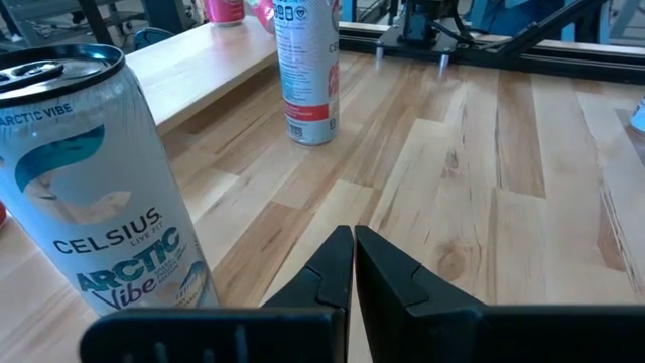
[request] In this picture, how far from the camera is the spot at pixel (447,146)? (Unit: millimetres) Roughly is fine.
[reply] 344 millimeters.
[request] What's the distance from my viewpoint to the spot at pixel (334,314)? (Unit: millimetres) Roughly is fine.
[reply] 36 millimeters.
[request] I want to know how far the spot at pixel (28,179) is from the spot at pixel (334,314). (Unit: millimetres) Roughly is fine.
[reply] 115 millimeters.
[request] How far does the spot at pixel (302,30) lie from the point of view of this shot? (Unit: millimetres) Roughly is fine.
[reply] 274 millimeters.
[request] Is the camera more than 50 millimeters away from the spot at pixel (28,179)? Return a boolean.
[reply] True
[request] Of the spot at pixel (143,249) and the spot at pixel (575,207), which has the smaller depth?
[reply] The spot at pixel (143,249).
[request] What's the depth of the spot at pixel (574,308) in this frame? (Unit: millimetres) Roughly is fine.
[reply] 36 millimeters.
